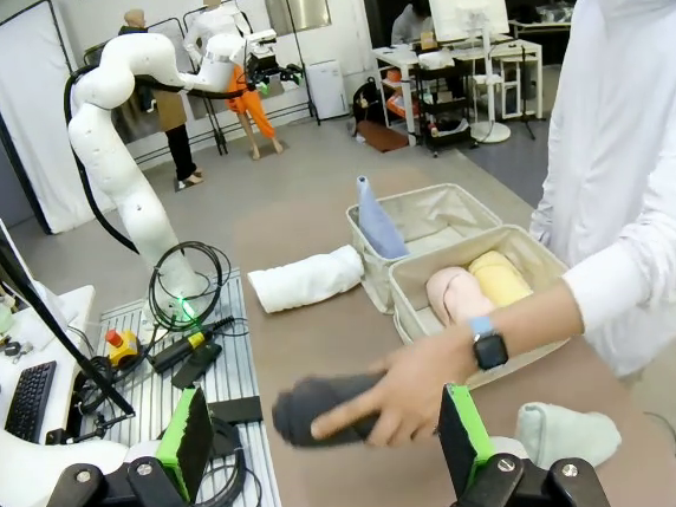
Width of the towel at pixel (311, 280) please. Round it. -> 0.09 m
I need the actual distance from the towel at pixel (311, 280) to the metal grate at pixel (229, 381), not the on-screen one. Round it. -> 0.33 m
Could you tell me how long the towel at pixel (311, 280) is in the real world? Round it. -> 0.23 m
